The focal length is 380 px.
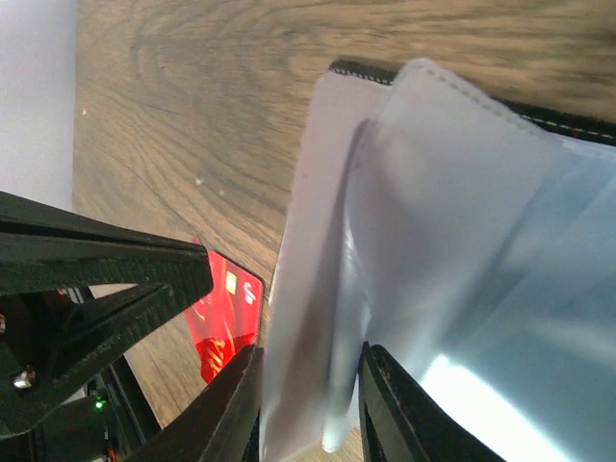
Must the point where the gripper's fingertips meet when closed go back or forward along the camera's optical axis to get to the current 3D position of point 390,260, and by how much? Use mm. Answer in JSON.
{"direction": "forward", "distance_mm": 29}

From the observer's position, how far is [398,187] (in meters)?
0.122

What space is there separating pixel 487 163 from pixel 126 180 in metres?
0.314

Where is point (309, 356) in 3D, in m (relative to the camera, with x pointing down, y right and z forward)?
(0.035, 0.001, 0.104)

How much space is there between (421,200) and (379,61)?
51 mm

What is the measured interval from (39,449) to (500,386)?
0.407 m

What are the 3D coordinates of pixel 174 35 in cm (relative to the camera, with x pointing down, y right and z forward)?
(-12.9, -8.6, 24.5)

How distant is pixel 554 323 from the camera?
0.293 ft

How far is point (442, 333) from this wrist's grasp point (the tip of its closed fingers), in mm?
43

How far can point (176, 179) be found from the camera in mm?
254

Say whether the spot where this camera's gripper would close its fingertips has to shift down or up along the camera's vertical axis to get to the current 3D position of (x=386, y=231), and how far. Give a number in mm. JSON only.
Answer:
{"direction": "up", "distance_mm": 34}

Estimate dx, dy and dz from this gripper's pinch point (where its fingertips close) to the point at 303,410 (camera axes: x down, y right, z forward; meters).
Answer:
(0.016, -0.002, 0.010)

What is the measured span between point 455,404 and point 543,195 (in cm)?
6.4

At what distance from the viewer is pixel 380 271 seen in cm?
12.7

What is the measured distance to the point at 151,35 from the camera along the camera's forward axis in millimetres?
274

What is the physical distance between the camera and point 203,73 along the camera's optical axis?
21.9 cm

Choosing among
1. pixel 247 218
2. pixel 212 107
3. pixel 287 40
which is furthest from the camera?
pixel 212 107

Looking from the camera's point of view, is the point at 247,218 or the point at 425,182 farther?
the point at 247,218

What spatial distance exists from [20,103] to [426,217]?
58.0cm

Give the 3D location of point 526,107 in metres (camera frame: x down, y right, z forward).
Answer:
(-0.032, 0.056, 0.095)

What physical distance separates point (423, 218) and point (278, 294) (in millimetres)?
81

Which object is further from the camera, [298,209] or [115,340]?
[298,209]

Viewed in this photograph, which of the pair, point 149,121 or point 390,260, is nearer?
point 390,260

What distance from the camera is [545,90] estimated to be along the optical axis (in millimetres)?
92

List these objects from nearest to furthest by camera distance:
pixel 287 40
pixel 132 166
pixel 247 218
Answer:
pixel 287 40
pixel 247 218
pixel 132 166

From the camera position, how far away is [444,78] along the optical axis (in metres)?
0.110

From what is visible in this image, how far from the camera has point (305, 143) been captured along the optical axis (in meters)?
0.157
